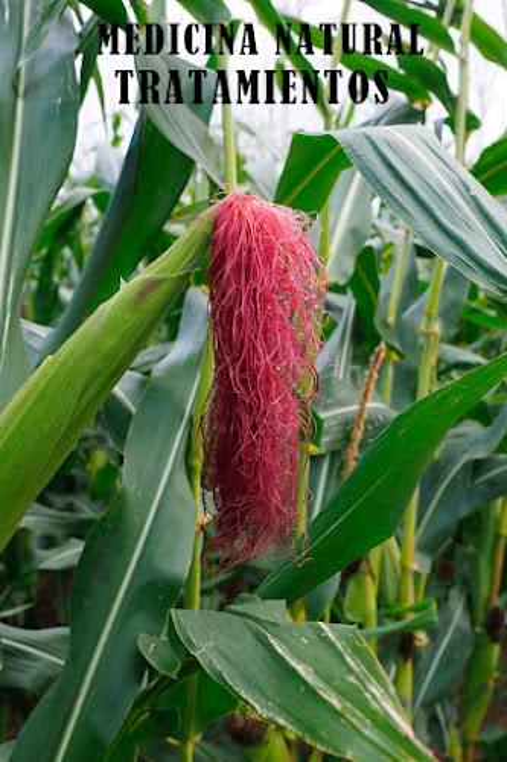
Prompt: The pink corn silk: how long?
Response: I make the pink corn silk about 183mm.

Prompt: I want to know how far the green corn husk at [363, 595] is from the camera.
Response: Somewhere near 1043mm.

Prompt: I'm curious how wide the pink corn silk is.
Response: Roughly 52mm.

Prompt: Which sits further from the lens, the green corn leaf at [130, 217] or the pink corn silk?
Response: That would be the green corn leaf.

